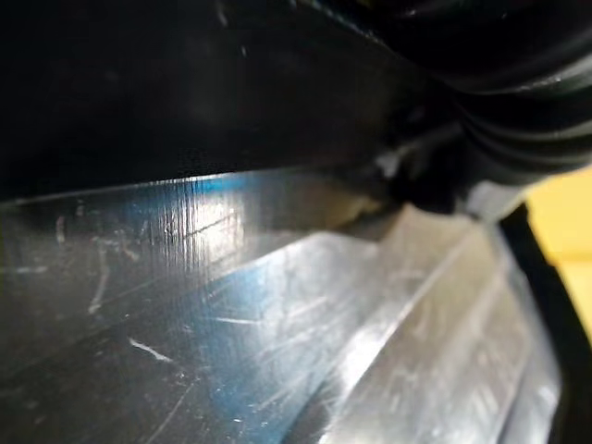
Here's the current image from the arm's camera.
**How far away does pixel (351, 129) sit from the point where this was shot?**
Approx. 10.1 centimeters.

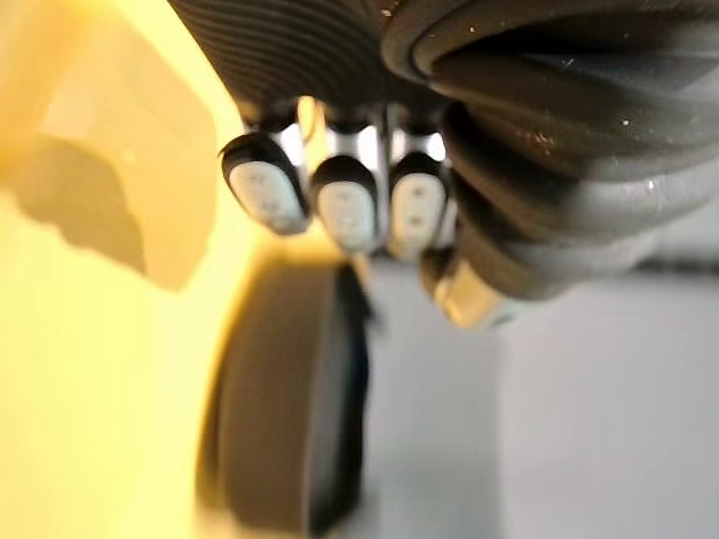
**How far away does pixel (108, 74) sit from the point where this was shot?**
Approx. 11.2 centimeters.

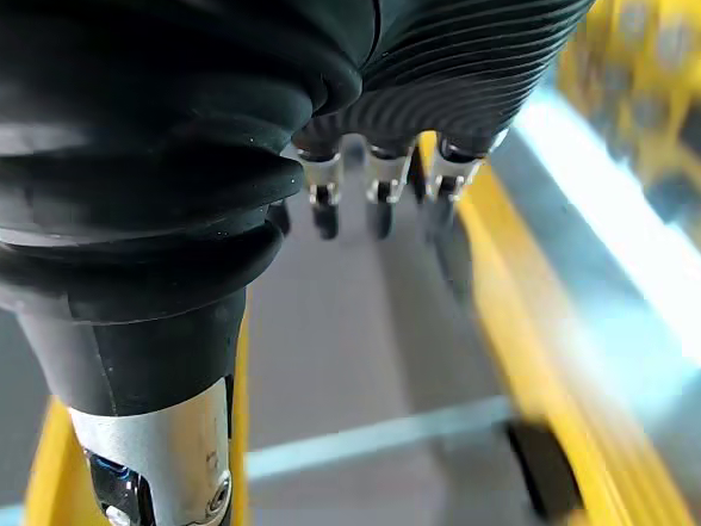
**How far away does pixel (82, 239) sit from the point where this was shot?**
Approx. 4.9 centimeters.

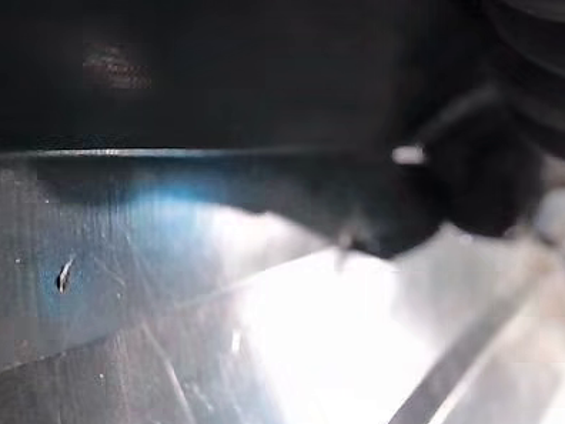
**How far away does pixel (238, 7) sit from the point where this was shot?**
Approx. 6.8 centimeters.

